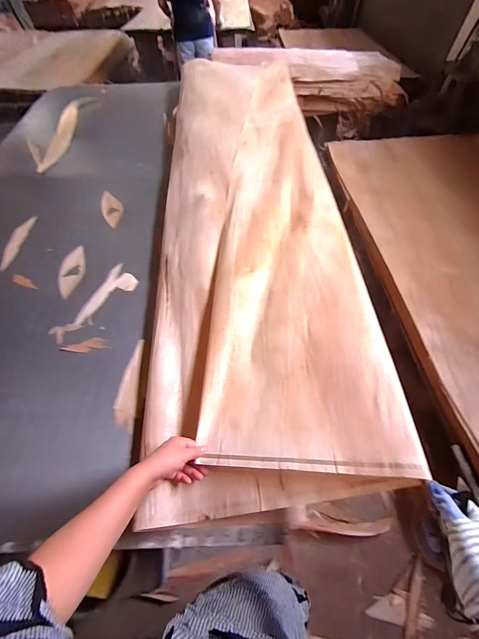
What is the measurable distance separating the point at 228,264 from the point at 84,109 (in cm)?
193.2

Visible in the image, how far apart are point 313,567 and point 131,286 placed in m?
1.198

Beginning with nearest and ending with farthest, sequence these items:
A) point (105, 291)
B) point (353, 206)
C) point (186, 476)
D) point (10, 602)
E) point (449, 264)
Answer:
point (10, 602), point (186, 476), point (105, 291), point (449, 264), point (353, 206)

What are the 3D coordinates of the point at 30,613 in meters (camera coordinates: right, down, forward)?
(-0.190, 0.267, 0.274)

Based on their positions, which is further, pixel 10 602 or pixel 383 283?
pixel 383 283

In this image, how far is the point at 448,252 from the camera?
1679 mm

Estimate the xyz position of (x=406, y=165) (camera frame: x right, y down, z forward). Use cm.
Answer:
(118.5, -109.2, 214.7)

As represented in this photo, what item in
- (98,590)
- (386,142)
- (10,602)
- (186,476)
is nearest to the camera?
(10,602)

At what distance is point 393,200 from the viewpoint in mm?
1942

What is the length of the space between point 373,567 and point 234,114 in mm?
1927

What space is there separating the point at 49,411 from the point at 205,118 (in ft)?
4.462

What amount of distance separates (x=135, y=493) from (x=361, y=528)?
3.679ft

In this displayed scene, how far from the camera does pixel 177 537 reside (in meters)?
0.536

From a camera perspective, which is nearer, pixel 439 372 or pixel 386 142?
pixel 439 372

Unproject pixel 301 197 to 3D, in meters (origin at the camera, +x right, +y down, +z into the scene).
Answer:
(0.191, -0.379, 0.943)

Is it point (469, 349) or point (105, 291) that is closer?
point (105, 291)

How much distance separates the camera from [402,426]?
0.489m

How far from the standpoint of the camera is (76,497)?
570 millimetres

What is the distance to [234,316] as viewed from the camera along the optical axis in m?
0.727

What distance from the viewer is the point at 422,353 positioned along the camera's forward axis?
1335 millimetres

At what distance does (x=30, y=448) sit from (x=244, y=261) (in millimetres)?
664

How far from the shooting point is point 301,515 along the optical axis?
1.885ft

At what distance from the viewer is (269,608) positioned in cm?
52.3
